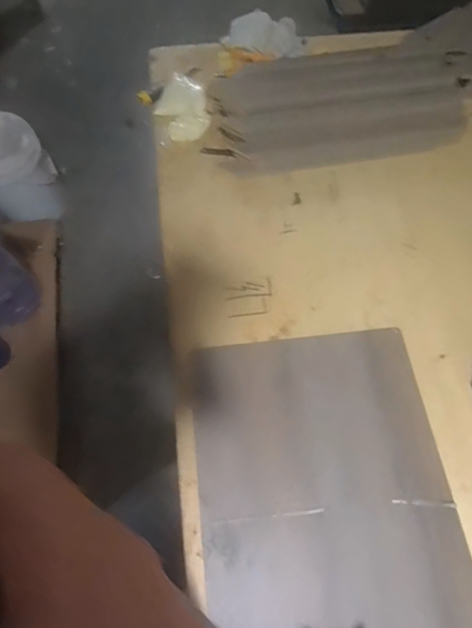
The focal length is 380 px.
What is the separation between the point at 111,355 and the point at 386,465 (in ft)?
3.651

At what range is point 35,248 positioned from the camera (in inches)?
62.67

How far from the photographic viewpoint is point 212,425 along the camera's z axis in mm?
608

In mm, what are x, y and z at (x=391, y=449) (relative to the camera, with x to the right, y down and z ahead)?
(239, 207, 586)

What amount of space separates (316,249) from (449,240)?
26.4 cm

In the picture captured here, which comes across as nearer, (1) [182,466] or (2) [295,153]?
(1) [182,466]

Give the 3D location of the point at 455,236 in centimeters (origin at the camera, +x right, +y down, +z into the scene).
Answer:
(43.8, -15.4, 76.1)

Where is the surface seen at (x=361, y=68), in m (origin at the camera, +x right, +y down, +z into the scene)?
(0.268, -0.527, 0.818)

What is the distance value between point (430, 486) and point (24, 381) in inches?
52.30

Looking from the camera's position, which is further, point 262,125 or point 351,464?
point 262,125

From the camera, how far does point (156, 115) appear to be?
86.4 cm

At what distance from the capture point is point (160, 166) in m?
0.800

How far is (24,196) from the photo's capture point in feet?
5.109

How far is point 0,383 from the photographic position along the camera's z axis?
1349 millimetres

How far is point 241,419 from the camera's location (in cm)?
60.8

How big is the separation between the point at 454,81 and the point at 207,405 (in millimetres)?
937

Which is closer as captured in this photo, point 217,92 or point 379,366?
point 379,366

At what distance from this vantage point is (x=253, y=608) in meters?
0.513

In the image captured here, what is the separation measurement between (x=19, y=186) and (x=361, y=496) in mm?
1596

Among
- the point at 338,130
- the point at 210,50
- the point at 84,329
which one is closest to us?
the point at 338,130

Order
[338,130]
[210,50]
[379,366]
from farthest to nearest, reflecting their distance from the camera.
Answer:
[210,50]
[338,130]
[379,366]

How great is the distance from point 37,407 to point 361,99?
139.0cm

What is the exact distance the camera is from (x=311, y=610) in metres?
0.512
